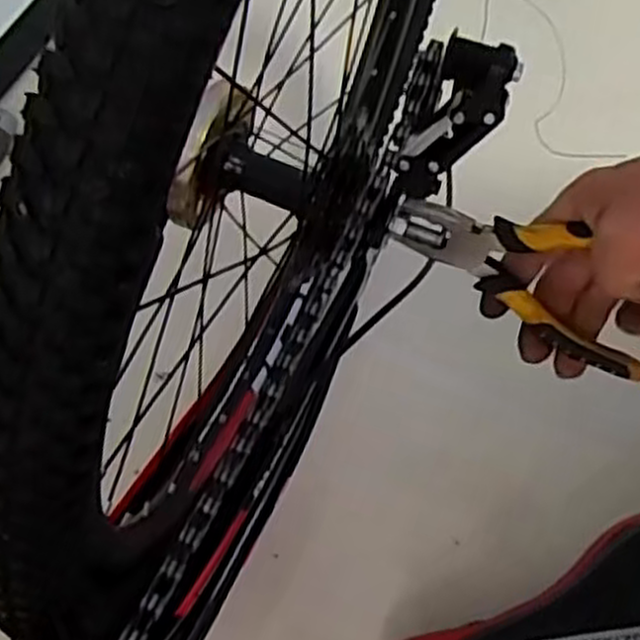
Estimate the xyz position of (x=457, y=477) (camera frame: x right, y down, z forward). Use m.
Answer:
(0.158, 0.181, 0.916)

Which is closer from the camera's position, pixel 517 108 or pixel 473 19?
pixel 517 108

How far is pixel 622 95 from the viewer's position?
809 mm

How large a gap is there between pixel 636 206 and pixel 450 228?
0.101 meters

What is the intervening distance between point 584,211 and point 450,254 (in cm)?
7.7

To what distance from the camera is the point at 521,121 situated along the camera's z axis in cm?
75.9

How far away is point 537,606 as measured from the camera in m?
0.548

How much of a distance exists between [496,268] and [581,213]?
0.057m

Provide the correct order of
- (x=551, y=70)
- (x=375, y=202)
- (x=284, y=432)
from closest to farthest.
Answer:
(x=284, y=432) → (x=375, y=202) → (x=551, y=70)

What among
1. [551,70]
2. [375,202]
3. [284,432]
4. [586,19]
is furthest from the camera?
[586,19]

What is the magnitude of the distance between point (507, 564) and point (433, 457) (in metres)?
0.209

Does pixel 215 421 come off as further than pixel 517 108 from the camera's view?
No

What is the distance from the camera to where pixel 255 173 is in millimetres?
454

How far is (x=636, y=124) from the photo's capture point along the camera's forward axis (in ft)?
2.609

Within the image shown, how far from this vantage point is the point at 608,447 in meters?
0.930

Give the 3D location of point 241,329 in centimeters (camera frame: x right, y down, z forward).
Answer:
(-5.9, 0.7, 59.3)

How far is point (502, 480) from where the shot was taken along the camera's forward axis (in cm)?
94.2

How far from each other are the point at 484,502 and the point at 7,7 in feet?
2.407

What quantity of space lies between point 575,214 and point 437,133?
0.088 metres

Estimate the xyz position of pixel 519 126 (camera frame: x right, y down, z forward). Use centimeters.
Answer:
(18.9, -18.4, 75.9)

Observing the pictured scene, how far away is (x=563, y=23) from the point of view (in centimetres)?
82.9

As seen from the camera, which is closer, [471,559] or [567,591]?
[567,591]

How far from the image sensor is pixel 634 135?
2.589ft
